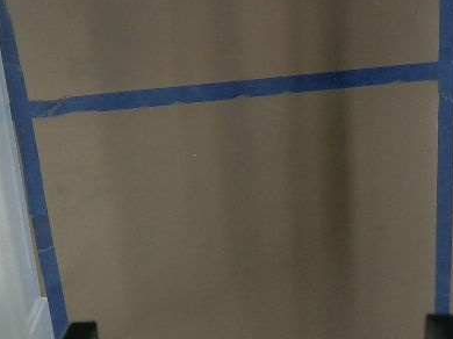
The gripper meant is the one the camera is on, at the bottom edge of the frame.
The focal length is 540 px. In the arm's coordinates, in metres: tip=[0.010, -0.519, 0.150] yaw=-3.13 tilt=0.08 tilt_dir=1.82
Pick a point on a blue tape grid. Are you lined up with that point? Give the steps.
Blue tape grid: at (238, 88)
Spot straight below the gripper: (232, 181)
Error right in the image ≈ 0.005 m
Error up in the image ≈ 0.055 m
Image right, in the arm's axes = (cos(yaw), sin(yaw)) = (cos(-3.13), sin(-3.13)) = (-1.000, -0.012)
Image up, in the arm's axes = (-sin(yaw), cos(yaw)) = (0.012, -1.000)
Move = error right · image right + error up · image up = 0.005 · (-1.000, -0.012) + 0.055 · (0.012, -1.000) = (-0.004, -0.055) m
Goal = tip + move = (0.010, -0.519) + (-0.004, -0.055) = (0.006, -0.574) m
Distance to move = √((-0.004)² + (-0.055)²) = 0.055 m
Lined up (within 0.02 m)? 0.055 ≥ 0.02, so no
